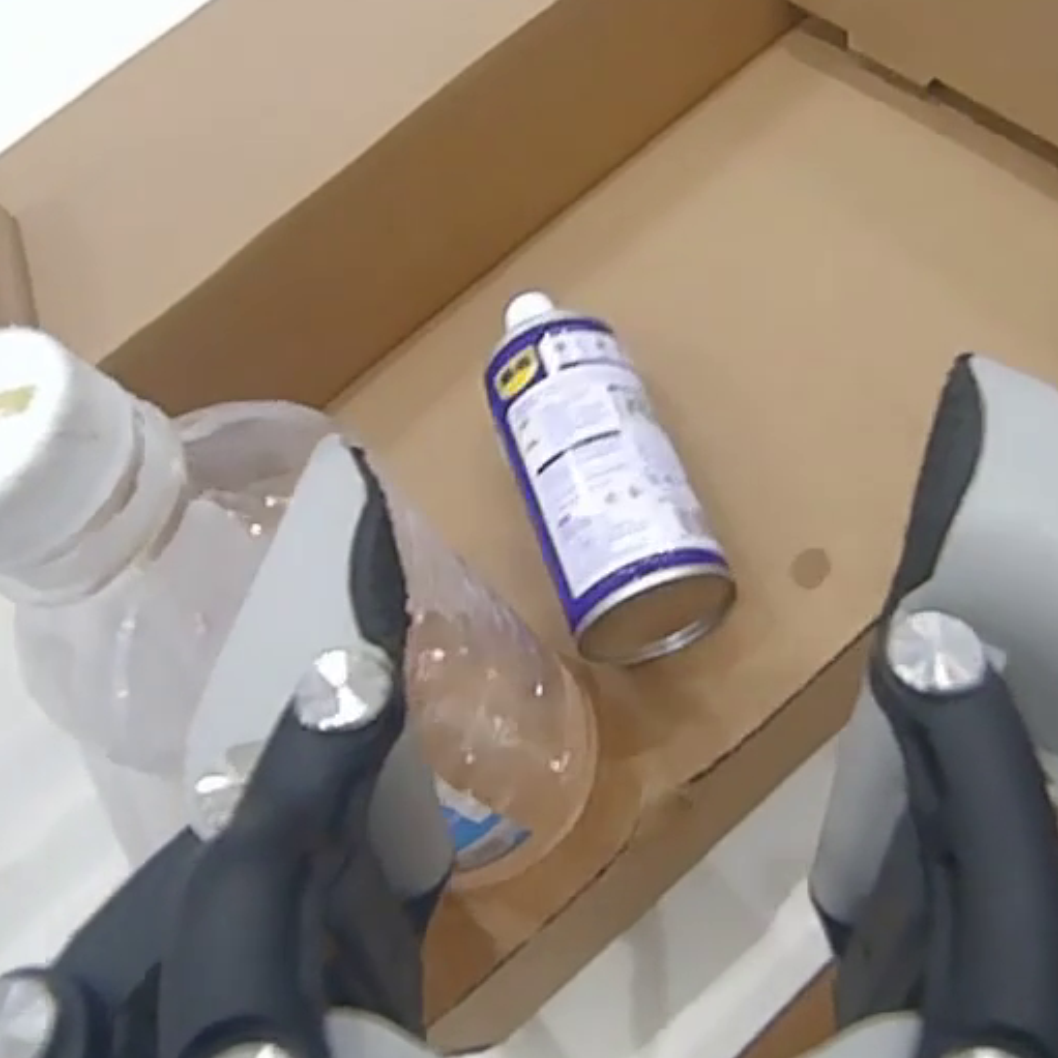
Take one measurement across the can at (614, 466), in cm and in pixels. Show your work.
Real size ≈ 4.3 cm
Opposite edges: (524, 499), (672, 445)
Apparent size = √((672 − 524)² + (499 − 445)²) = 158 px
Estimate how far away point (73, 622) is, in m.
0.135
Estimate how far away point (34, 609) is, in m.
0.136
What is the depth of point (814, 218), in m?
0.333
